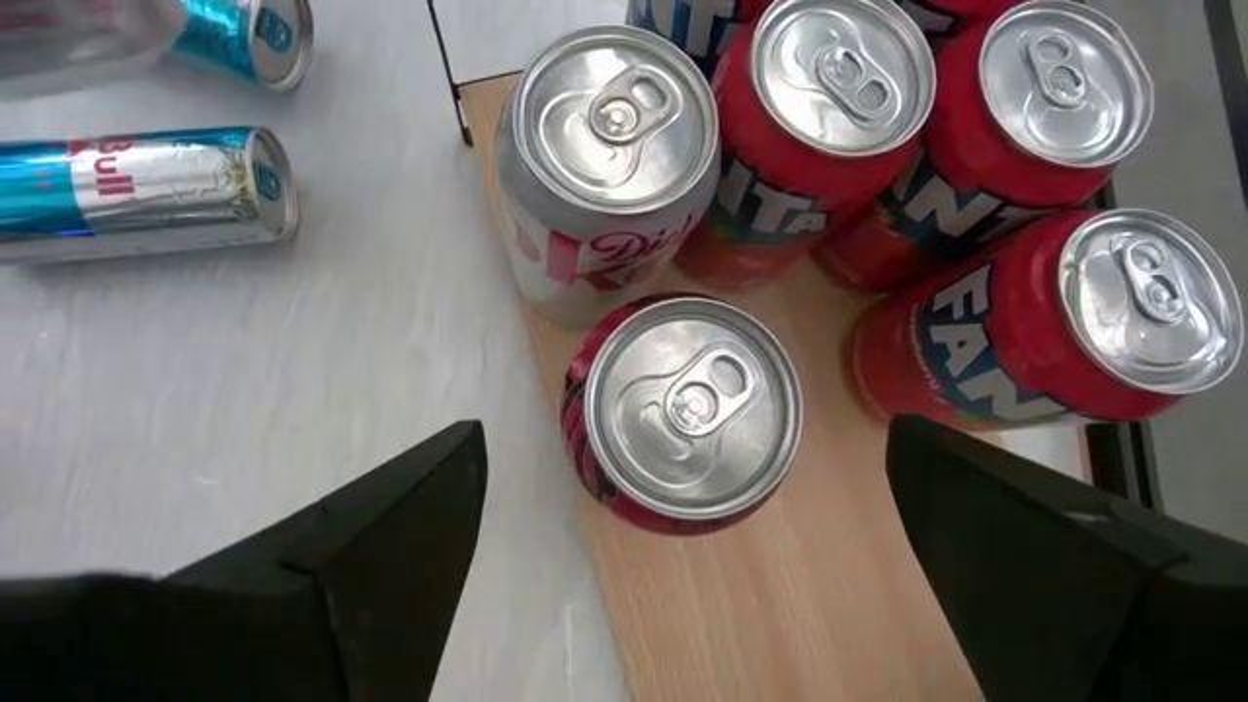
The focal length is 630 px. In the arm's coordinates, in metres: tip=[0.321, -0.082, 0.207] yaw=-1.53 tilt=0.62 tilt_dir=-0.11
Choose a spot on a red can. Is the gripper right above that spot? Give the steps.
Red can: at (681, 414)
Where the gripper would land: (646, 473)
Gap right in the image ≈ 0.009 m
Gap up in the image ≈ 0.014 m
Image right, in the arm's axes = (cos(yaw), sin(yaw)) = (cos(-1.53), sin(-1.53)) = (0.041, -0.999)
Image up, in the arm's axes = (-sin(yaw), cos(yaw)) = (0.999, 0.041)
Move = gap right × image right + gap up × image up = 0.009 × (0.041, -0.999) + 0.014 × (0.999, 0.041) = (0.014, -0.008) m
Target = tip + move = (0.321, -0.082) + (0.014, -0.008) = (0.335, -0.090) m
Distance to move = √(0.014² + (-0.008)²) = 0.016 m
Lined up (within 0.02 m)? 0.016 < 0.02, so yes
